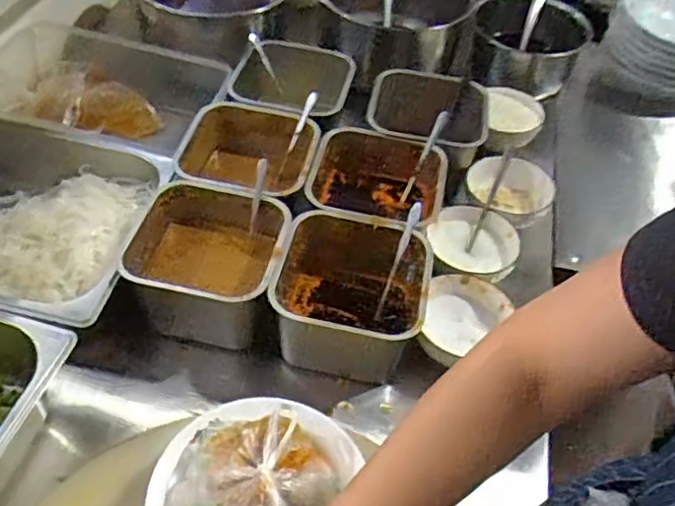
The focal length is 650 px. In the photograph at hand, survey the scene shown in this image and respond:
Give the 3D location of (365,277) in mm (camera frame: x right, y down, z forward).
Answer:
(32, 28, 761)

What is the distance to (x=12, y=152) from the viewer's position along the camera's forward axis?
821 millimetres

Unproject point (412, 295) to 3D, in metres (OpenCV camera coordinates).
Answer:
(0.087, 0.050, 0.753)

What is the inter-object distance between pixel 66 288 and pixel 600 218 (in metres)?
0.715

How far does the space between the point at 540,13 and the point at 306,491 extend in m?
0.993

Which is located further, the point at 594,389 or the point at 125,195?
the point at 125,195

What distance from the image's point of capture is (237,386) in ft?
2.402

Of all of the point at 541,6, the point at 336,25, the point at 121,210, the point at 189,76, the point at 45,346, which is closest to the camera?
the point at 45,346

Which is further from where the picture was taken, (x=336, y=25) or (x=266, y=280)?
(x=336, y=25)

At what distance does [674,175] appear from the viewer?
3.465ft

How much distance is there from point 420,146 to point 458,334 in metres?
0.259

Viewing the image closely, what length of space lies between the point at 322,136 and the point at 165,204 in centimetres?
22.7

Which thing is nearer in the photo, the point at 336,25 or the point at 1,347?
the point at 1,347

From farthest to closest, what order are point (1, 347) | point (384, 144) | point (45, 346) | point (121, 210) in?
point (384, 144)
point (121, 210)
point (1, 347)
point (45, 346)

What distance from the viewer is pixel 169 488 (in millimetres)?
565

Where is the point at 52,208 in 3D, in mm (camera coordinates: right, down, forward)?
(-339, -53, 769)

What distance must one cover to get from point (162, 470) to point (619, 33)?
0.991 meters

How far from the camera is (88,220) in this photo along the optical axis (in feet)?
2.411

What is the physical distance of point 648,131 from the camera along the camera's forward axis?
3.626ft

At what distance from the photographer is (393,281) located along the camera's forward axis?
74.5 cm

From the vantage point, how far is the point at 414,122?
3.216 feet

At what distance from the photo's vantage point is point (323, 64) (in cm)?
98.6

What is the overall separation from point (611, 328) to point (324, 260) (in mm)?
421
